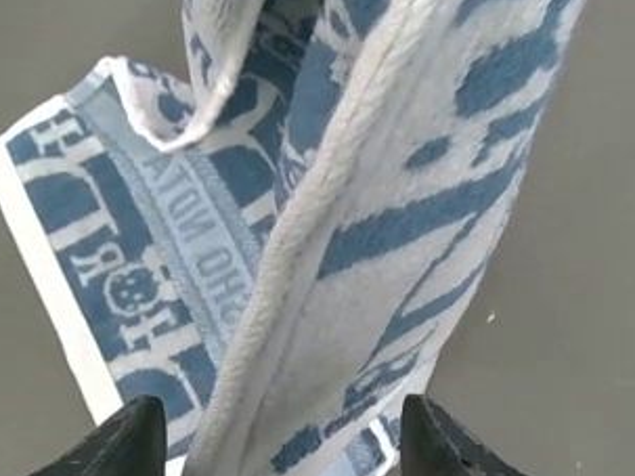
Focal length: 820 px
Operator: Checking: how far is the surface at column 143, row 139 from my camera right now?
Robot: Around 0.414 metres.
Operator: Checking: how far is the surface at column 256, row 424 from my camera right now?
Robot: Around 0.118 metres.
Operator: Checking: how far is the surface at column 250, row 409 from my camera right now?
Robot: Around 0.114 metres.
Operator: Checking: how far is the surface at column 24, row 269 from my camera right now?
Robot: Around 0.389 metres.
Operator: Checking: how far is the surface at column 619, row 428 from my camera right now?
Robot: Around 0.371 metres.
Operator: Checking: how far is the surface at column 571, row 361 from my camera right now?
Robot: Around 0.381 metres.
